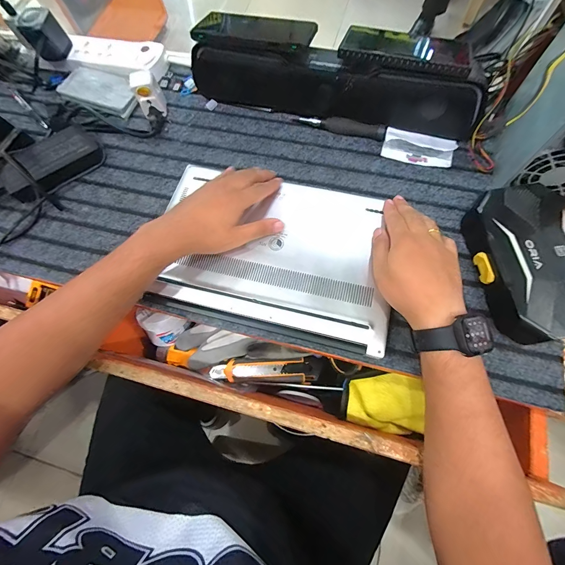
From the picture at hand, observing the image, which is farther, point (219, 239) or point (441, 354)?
point (219, 239)

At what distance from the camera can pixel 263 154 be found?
456mm

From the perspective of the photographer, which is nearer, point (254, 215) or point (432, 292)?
point (432, 292)

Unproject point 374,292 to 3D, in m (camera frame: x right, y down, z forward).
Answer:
(0.110, 0.011, 0.350)

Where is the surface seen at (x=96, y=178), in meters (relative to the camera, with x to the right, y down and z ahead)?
(-0.287, -0.161, 0.457)

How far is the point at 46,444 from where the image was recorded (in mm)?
1048

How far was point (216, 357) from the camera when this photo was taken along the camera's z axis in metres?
0.462

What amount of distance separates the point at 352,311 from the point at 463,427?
0.492ft

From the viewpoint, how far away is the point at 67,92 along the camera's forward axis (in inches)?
19.58

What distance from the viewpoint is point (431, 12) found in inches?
60.63

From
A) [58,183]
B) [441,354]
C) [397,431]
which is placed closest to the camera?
[441,354]

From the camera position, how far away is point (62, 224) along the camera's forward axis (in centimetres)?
43.7

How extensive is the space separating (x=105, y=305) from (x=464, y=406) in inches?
14.02

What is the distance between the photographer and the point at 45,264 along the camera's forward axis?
0.416 metres

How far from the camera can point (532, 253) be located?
32.3 cm

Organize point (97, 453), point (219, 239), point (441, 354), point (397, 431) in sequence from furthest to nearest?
point (97, 453)
point (397, 431)
point (219, 239)
point (441, 354)

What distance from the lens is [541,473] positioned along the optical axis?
314mm

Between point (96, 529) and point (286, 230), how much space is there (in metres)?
0.354

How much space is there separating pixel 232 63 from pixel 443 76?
11.66 inches

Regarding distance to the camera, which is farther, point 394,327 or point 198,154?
point 198,154

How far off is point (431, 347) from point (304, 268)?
16.7cm

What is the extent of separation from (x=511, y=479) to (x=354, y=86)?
477mm

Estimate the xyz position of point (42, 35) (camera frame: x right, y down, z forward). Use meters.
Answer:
(-0.382, -0.393, 0.471)
